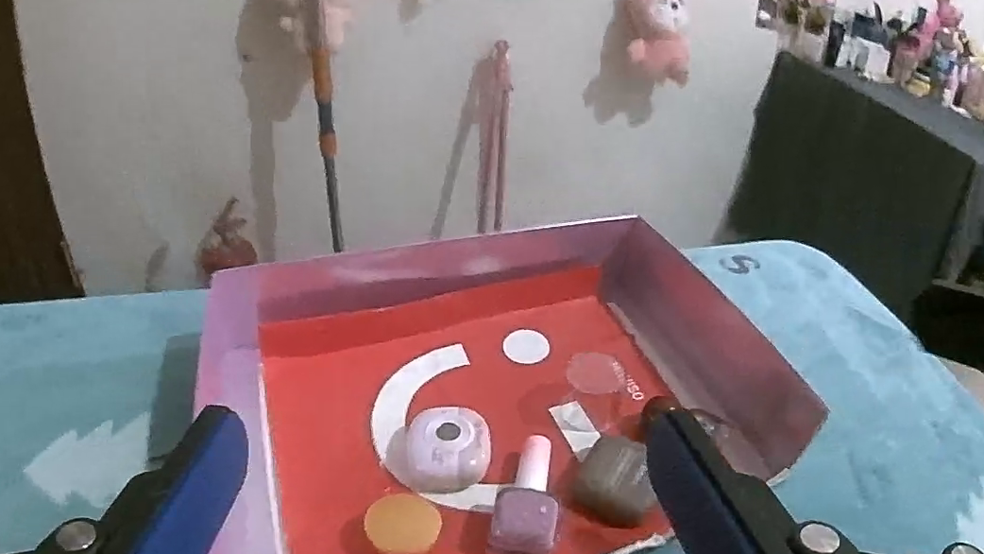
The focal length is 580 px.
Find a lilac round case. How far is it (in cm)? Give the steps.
Position in the image: (447, 452)
Endpoints: (405, 450), (490, 450)
Apparent size = 490 - 405 = 85 px
Physical size: about 4.5 cm
Depth = focal length * physical size / apparent size = 580 * 4.5 / 85 = 30.7 cm
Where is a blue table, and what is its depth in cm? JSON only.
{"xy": [6, 412], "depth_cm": 31.7}
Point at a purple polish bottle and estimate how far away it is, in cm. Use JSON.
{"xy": [527, 511], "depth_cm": 26.6}
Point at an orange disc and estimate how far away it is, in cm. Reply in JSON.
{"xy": [402, 528], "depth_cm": 26.0}
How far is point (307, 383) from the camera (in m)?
0.364
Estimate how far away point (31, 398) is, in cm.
33.3
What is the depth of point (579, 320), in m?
0.419
